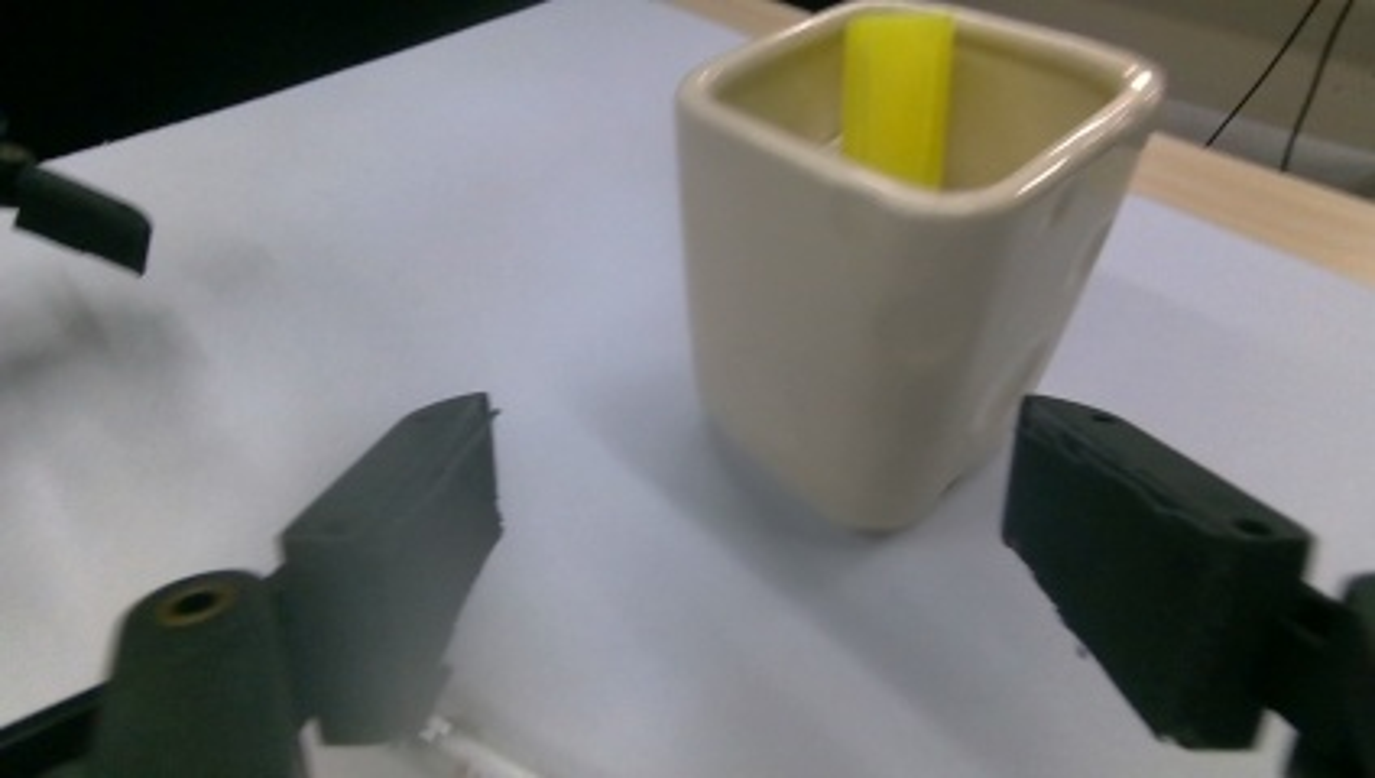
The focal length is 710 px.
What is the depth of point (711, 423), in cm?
22.5
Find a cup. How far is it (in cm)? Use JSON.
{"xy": [890, 277], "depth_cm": 12.6}
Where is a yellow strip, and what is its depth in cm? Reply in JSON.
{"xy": [896, 89], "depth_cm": 17.0}
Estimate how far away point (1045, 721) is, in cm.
16.0
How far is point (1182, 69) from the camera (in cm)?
117.7
